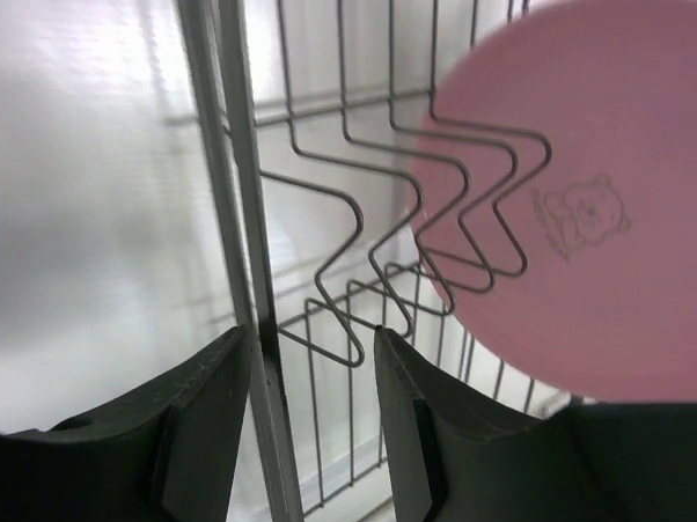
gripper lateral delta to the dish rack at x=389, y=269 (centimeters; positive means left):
-4.9
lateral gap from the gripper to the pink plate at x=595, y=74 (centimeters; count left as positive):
-12.6
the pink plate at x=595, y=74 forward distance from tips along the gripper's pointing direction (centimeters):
11.6
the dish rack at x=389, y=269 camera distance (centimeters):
32.1
